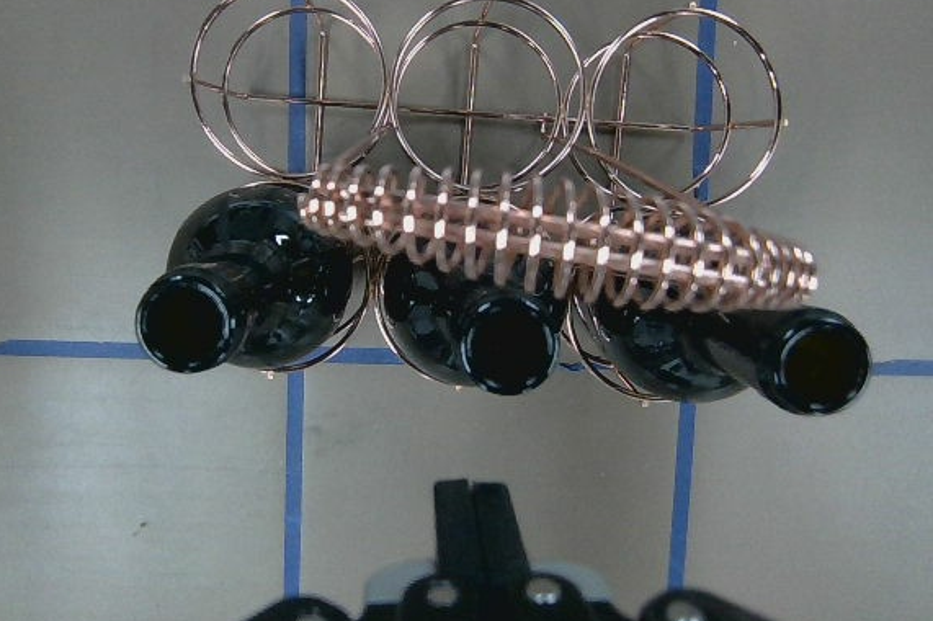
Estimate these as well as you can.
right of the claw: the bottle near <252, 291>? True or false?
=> False.
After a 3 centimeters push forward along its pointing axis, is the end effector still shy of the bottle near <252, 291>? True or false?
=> True.
